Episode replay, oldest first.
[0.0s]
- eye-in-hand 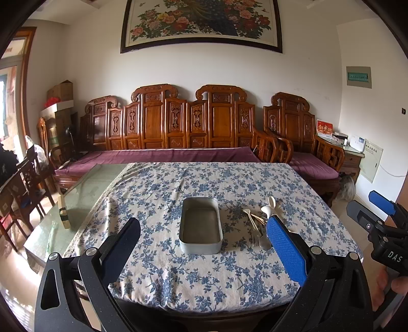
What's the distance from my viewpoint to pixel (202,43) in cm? Approximately 123.3 cm
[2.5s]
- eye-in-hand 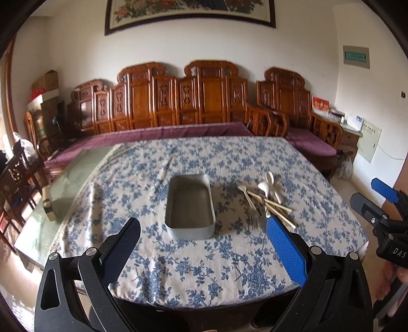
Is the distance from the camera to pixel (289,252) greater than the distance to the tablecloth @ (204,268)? No
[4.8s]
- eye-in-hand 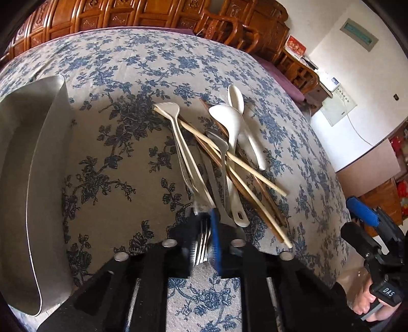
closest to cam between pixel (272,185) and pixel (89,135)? Pixel (89,135)
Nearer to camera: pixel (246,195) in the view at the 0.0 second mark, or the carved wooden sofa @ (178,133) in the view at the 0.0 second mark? Pixel (246,195) in the view at the 0.0 second mark
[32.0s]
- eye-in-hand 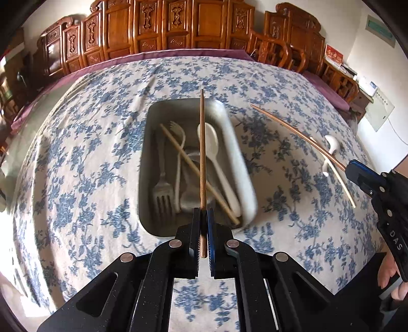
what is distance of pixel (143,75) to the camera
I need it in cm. Approximately 40.0 cm
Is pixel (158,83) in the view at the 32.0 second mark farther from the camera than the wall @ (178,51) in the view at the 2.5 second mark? No
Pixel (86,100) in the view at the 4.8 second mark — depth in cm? Approximately 14.6 cm
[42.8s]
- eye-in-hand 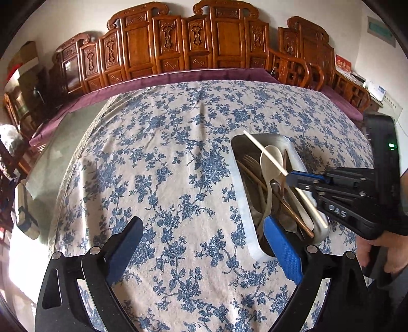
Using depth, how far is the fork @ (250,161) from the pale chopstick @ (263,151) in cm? Approximately 3.2 cm
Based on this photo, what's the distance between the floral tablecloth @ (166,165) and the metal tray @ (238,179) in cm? Approximately 15.0 cm
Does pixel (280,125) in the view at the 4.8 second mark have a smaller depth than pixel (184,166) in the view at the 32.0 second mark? No
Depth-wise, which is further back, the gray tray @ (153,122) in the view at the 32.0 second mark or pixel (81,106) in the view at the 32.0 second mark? Pixel (81,106) in the view at the 32.0 second mark
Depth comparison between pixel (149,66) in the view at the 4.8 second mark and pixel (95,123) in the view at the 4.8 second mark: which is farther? Pixel (149,66) in the view at the 4.8 second mark
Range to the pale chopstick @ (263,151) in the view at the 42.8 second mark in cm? Approximately 25.4 cm
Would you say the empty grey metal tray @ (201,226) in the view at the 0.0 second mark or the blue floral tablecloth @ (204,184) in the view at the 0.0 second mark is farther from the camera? The blue floral tablecloth
